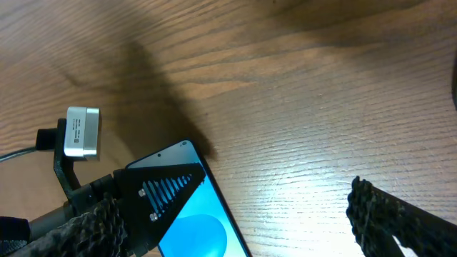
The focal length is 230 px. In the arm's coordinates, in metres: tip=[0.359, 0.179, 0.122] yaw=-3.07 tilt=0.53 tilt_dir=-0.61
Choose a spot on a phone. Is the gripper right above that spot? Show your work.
Phone: pixel (202, 235)
Where the gripper would land: (286, 152)
Error right in the picture ~ -0.083 m
Error up in the picture ~ -0.096 m
Picture right, in the arm's axes = (cos(yaw), sin(yaw)) = (cos(-3.07), sin(-3.07)) = (-0.997, -0.072)
Picture up, in the arm's axes = (-sin(yaw), cos(yaw)) = (0.072, -0.997)
Move = error right * picture right + error up * picture up = -0.083 * (-0.997, -0.072) + (-0.096) * (0.072, -0.997) = (0.076, 0.102) m
New position = tip + move = (0.359, 0.179) + (0.076, 0.102) = (0.435, 0.281) m
Length of the move = sqrt(0.076**2 + 0.102**2) = 0.127 m
Lined up (within 0.02 m)? 0.127 >= 0.02, so no
